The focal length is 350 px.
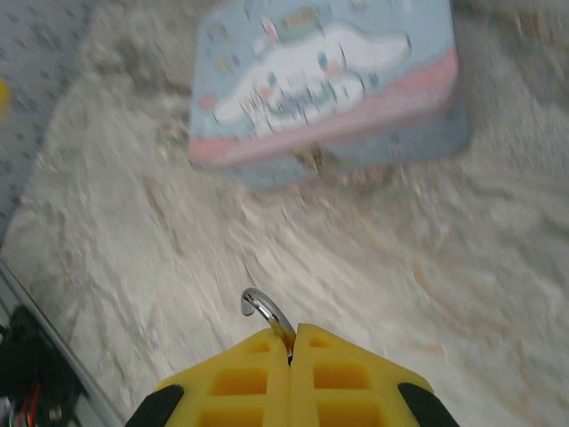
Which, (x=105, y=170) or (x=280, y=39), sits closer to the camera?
(x=280, y=39)

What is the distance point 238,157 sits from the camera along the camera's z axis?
21.6 cm

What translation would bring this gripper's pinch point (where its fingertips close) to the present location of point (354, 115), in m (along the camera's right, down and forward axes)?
(0.034, -0.086, 0.085)

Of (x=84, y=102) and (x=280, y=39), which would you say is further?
(x=84, y=102)

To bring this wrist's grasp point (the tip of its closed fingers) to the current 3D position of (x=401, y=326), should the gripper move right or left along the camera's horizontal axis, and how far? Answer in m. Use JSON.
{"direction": "right", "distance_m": 0.071}

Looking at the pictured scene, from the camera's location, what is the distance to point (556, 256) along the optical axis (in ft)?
0.592

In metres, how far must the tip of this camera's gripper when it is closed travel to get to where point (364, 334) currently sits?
0.147

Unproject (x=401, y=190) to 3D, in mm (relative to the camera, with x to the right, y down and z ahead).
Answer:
(78, -15, 232)

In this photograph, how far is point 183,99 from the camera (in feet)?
1.266

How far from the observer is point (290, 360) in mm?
73

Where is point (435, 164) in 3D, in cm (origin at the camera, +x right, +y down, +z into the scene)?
(9.7, -3.2, 22.4)

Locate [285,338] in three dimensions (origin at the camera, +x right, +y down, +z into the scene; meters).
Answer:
(0.000, 0.030, 0.083)

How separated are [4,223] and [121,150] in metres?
0.369

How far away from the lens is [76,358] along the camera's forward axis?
0.392 m

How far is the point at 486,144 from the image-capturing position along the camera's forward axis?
0.210 metres

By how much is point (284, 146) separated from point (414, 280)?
0.115 m

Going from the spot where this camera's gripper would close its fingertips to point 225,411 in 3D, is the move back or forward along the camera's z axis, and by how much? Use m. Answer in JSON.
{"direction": "back", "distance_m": 0.034}

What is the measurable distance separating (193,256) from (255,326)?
0.313 ft

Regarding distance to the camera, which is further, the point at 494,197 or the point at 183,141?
the point at 183,141

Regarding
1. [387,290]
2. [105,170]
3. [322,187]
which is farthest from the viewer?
[105,170]

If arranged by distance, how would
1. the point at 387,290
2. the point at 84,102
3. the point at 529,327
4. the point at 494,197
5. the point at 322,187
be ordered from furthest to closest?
the point at 84,102
the point at 322,187
the point at 387,290
the point at 494,197
the point at 529,327

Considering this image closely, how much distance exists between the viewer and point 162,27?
44.3cm

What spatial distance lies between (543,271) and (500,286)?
22mm

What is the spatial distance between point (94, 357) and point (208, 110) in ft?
1.001

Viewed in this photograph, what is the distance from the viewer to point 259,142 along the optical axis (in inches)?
8.21

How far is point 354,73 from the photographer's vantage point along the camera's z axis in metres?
0.183

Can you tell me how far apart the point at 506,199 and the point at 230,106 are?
178 mm
